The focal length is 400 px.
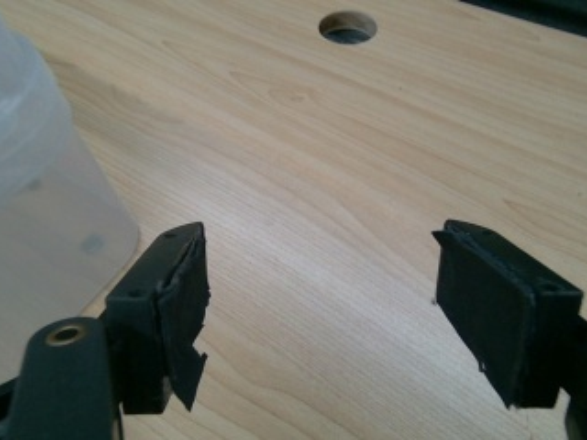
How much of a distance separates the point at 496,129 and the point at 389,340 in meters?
0.167

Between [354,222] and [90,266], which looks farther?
[354,222]

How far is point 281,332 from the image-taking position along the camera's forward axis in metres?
0.201

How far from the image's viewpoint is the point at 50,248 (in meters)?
0.174

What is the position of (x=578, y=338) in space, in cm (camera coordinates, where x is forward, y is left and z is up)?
(6.8, -4.9, -2.0)

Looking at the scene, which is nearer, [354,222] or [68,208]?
[68,208]

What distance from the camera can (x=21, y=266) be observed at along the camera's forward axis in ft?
0.543

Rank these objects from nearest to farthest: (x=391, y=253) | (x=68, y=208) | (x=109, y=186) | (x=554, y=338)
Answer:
(x=554, y=338) → (x=68, y=208) → (x=109, y=186) → (x=391, y=253)

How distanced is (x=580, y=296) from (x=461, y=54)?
0.299 meters

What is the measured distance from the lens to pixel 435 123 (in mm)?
275

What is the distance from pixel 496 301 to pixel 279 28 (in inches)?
12.78

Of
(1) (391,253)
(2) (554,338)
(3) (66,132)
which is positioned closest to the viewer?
(2) (554,338)

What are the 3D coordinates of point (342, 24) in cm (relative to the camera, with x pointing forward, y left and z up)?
(34.8, -4.3, 17.1)

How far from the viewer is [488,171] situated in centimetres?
25.0

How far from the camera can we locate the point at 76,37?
347 millimetres

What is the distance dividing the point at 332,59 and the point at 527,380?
291mm

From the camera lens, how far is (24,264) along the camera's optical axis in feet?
0.545

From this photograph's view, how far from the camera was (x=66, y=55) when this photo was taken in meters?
0.333

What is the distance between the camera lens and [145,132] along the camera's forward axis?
11.03 inches

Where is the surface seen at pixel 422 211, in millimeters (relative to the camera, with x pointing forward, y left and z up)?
(236, -76, 5)

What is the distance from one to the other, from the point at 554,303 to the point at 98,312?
20.9 cm

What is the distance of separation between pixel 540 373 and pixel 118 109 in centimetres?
30.4
